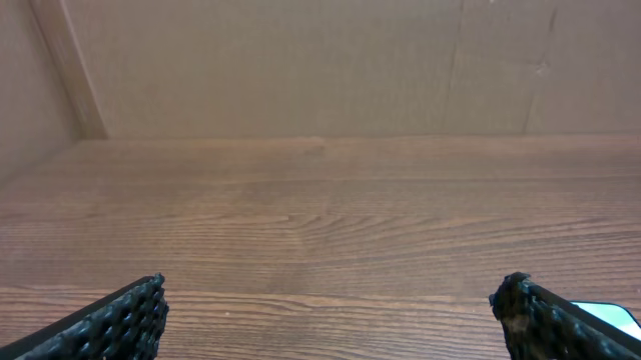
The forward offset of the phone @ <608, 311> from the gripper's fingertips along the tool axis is 11.9 cm.
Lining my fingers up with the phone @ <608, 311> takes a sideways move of 23.5 cm to the right.
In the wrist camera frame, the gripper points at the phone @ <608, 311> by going down.
